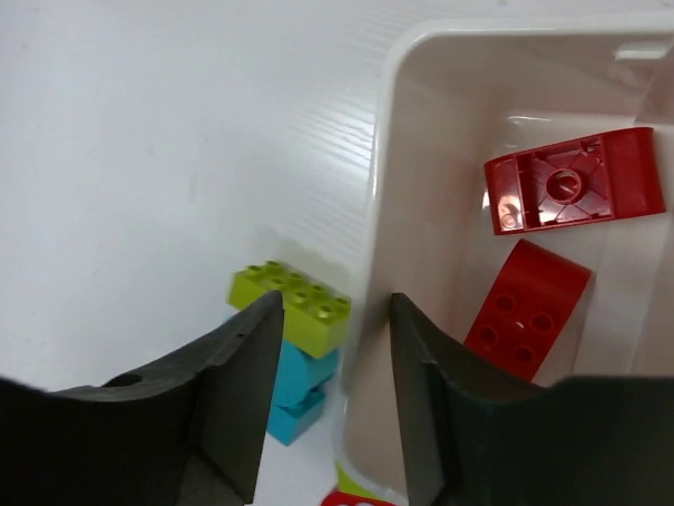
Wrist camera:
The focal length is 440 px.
As the crow flies, the tray located at (387, 115) to the surface at (558, 185) is 3.1 inches.
Depth-wise, the surface at (558, 185) exceeds the tray located at (387, 115) by 1.3 inches.
In this image, the depth of the surface at (121, 351) is roughly 13.8 inches.
The distance separating the surface at (100, 376) and the surface at (206, 369) is roughly 13.6 inches.
